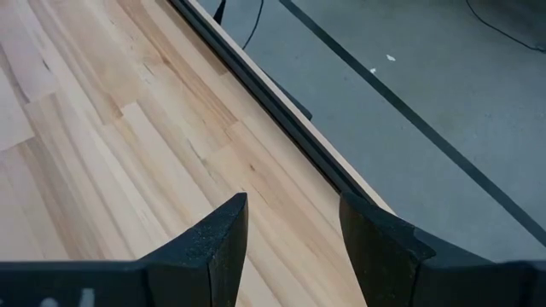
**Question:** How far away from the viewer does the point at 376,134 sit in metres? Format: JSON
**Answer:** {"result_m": 1.45}

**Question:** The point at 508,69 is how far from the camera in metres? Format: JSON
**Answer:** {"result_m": 1.79}

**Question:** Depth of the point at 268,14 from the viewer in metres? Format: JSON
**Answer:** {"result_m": 1.78}

